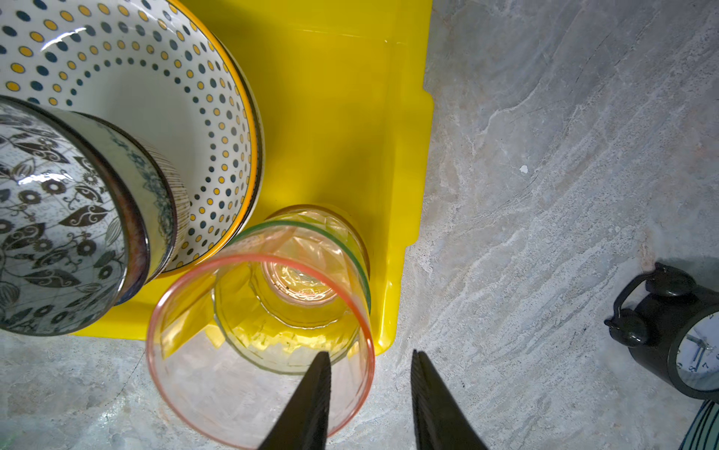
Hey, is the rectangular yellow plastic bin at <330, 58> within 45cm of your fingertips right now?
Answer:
yes
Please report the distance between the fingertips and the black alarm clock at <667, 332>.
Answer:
approx. 34.9cm
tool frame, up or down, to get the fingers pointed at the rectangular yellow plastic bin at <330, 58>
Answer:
up
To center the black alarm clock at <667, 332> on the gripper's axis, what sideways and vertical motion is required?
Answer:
right: 30.5cm, down: 12.2cm
